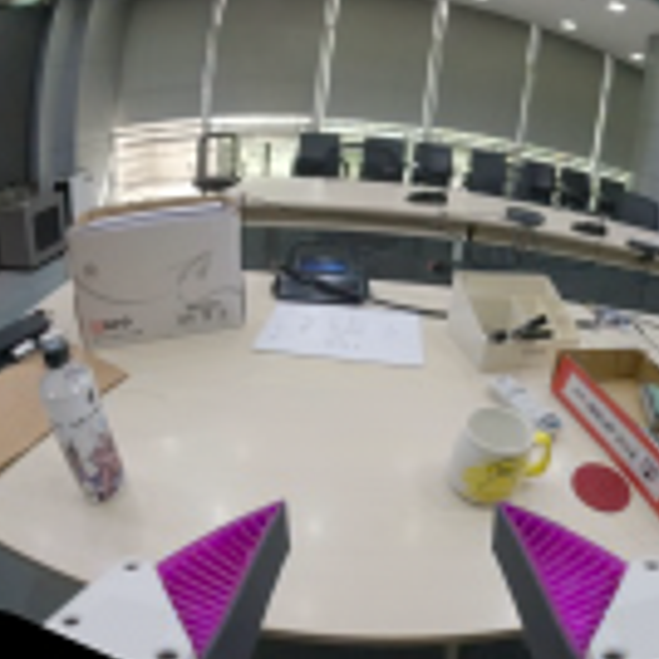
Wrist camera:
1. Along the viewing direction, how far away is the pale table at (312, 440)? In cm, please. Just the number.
54.1
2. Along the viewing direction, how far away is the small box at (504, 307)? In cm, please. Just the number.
77.2
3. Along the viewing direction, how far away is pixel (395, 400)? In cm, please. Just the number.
62.3
